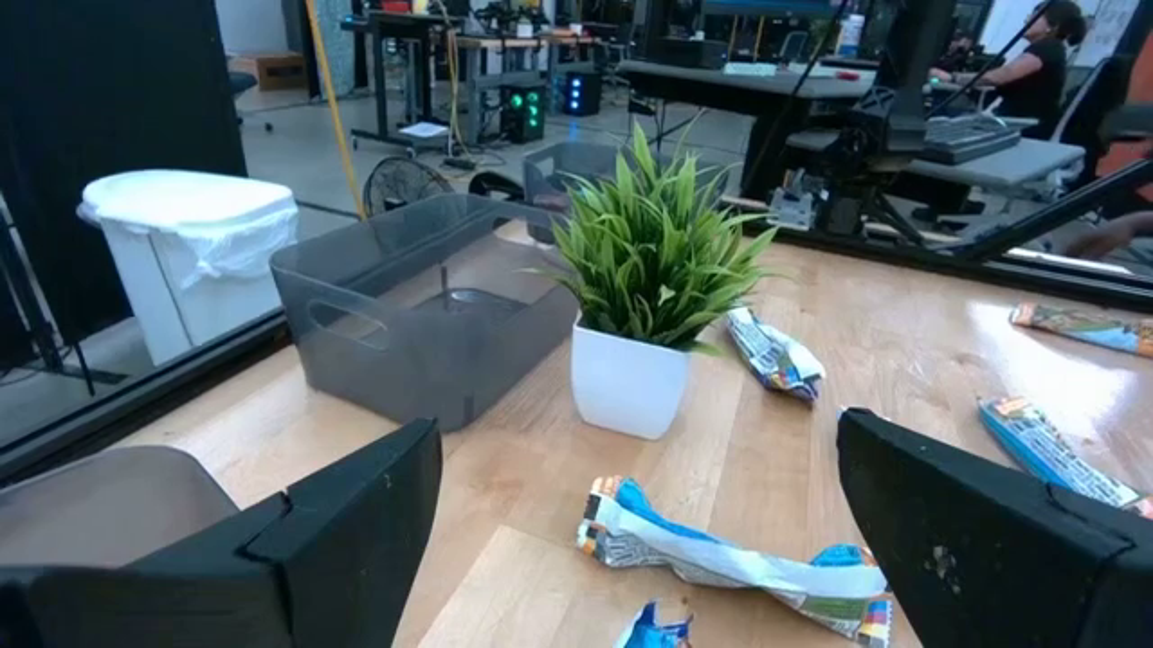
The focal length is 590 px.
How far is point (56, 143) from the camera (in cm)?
155.2
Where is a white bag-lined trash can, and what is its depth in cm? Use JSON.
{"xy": [199, 225], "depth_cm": 124.7}
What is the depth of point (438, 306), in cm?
47.2
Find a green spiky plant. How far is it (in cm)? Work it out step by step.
Pixel: (662, 261)
Opposite edges: (571, 199), (739, 301)
Size in the image = √((739 - 571)² + (301 - 199)²) = 197 px
Physical size ≈ 10.3 cm
Depth = focal length × physical size / size in the image = 590 × 10.3 / 197 = 30.8 cm
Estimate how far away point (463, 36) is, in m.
4.39
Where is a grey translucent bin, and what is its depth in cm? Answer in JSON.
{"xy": [426, 323], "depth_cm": 29.3}
